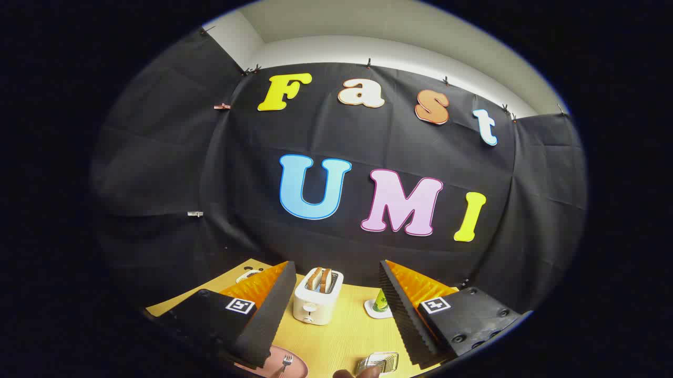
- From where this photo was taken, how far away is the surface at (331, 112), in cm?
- Approximately 74.3 centimeters.
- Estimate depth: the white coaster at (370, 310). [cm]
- Approximately 52.2 centimeters.
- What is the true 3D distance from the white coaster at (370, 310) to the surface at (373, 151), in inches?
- Approximately 30.2 inches.
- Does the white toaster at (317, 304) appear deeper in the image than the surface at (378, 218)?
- No.
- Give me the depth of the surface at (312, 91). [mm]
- Approximately 747 millimeters.
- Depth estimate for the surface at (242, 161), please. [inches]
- Approximately 32.0 inches.
